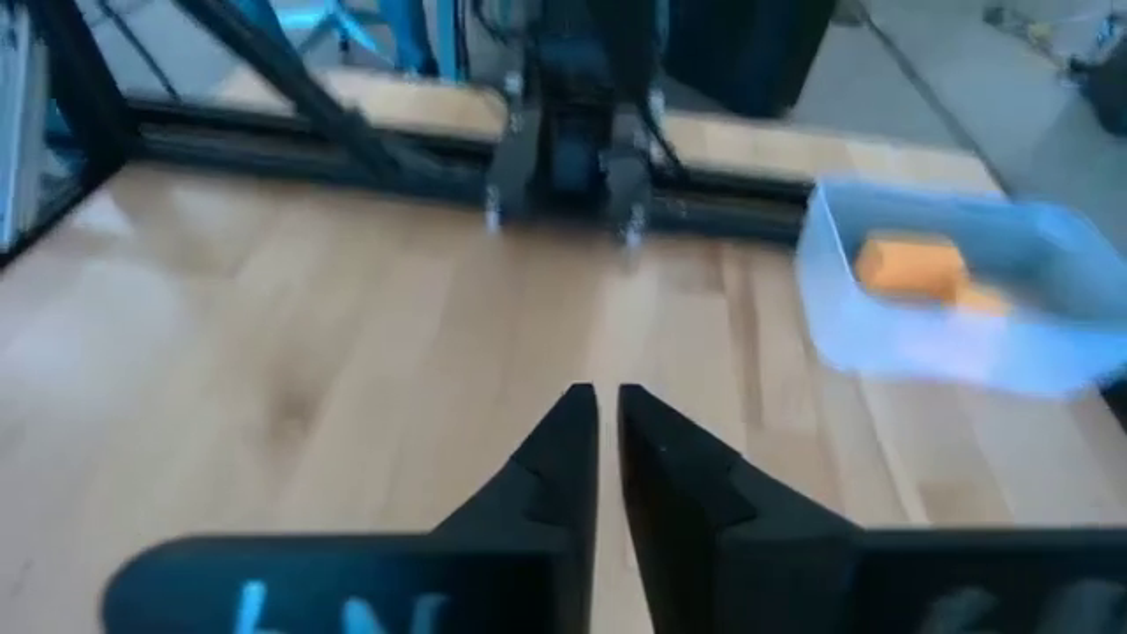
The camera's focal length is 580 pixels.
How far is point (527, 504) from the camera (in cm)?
6.3
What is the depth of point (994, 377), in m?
0.356
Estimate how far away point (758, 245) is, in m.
0.438
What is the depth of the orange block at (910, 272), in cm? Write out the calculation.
Real size ~ 4.5 cm
Edge pixels: (909, 296), (914, 234)
Apparent size = sqrt((914 - 909)**2 + (296 - 234)**2) = 62 px
Distance from the camera = focal length * real size / apparent size = 580 * 4.5 / 62 = 42.1 cm
